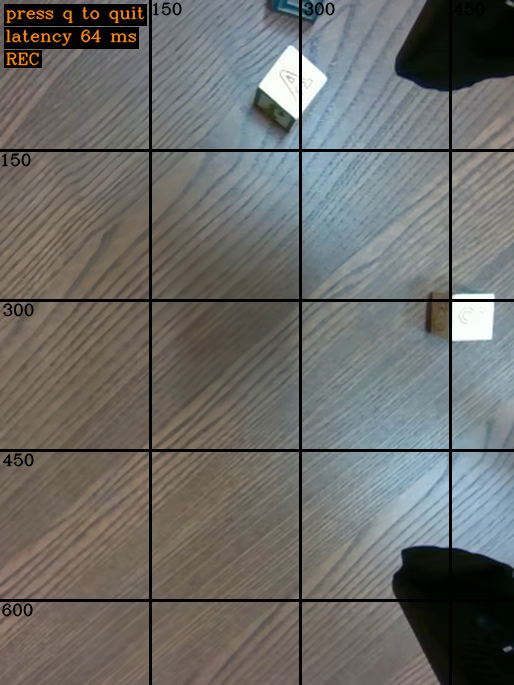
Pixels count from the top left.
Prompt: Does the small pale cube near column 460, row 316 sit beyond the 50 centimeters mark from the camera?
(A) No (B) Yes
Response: A

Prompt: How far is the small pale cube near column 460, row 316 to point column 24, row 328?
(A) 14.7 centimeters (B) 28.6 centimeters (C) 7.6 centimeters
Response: B

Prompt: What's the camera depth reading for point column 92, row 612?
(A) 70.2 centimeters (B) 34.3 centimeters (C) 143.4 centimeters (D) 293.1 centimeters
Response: B

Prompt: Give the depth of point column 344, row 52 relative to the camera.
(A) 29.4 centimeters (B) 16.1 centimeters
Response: A

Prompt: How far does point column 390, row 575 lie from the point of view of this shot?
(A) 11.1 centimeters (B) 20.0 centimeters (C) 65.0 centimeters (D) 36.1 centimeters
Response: D

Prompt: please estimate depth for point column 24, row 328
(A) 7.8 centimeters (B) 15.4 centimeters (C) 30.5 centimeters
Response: C

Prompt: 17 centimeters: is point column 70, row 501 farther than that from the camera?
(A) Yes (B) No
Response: A

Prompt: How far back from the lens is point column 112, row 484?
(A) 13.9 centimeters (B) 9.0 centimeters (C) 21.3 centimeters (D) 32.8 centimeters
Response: D

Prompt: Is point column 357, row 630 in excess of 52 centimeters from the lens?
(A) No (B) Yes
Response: A

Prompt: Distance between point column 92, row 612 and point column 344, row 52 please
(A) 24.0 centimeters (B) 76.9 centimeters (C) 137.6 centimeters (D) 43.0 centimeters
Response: D

